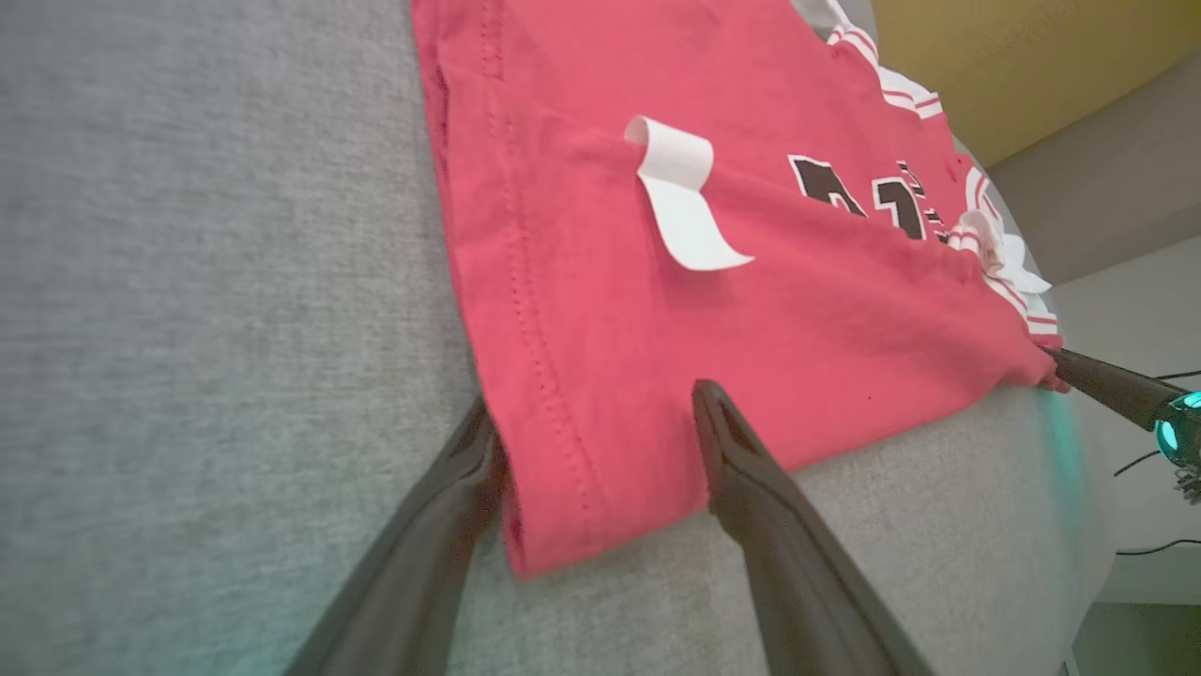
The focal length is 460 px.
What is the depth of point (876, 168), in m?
0.228
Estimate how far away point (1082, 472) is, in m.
0.323
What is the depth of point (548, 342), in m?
0.100
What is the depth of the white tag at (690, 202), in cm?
13.3
